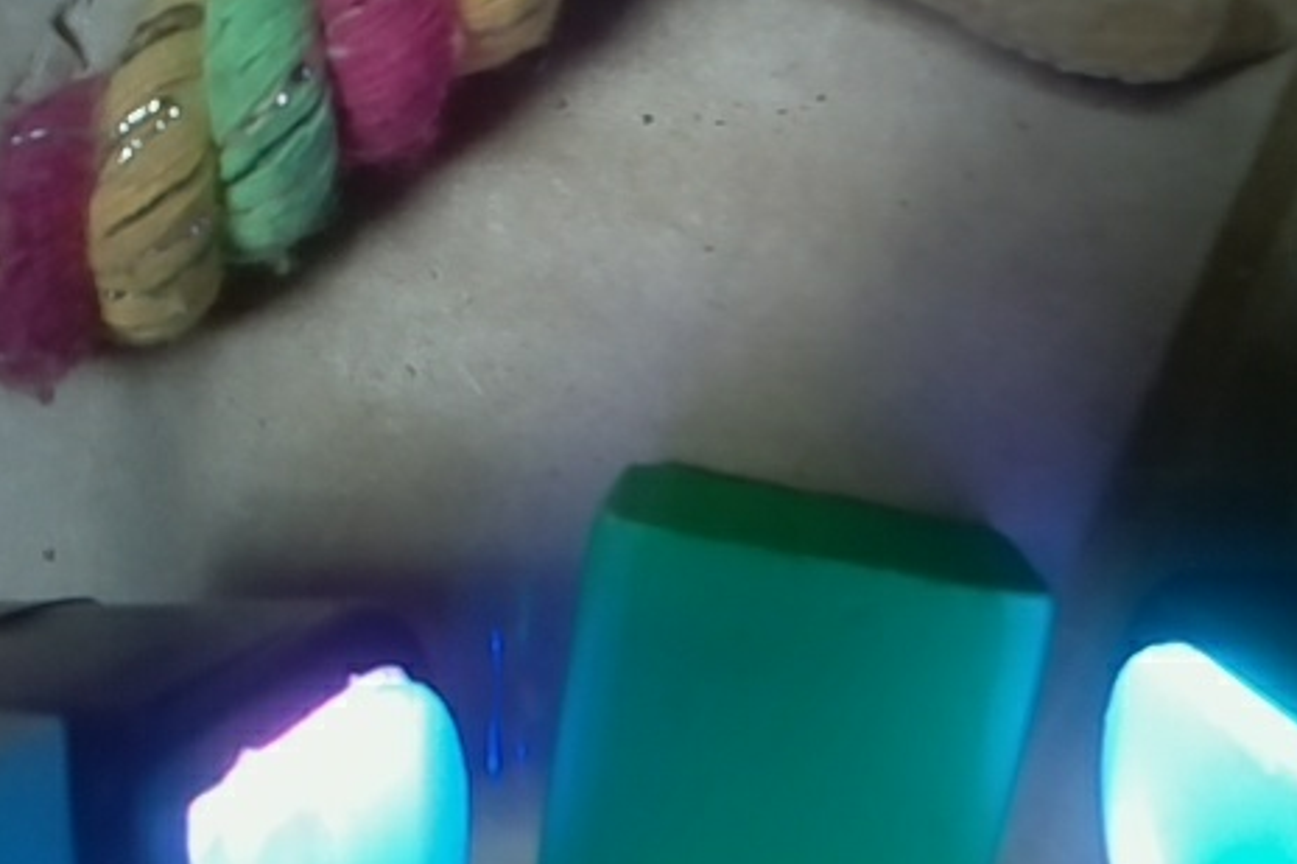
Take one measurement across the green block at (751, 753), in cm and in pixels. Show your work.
Real size ≈ 2.9 cm
Endpoints: (562, 723), (1009, 796)
Size in the image = √((1009 - 562)² + (796 - 723)²) = 453 px
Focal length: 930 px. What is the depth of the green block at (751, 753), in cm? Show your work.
Distance = focal length · real size / size in the image = 930 · 2.9 / 453 = 6.0 cm
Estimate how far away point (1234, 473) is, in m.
0.070
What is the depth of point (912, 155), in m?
0.068
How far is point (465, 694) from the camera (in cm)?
7.4
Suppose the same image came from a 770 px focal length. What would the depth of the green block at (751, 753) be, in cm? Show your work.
Distance = focal length · real size / size in the image = 770 · 2.9 / 453 = 4.9 cm
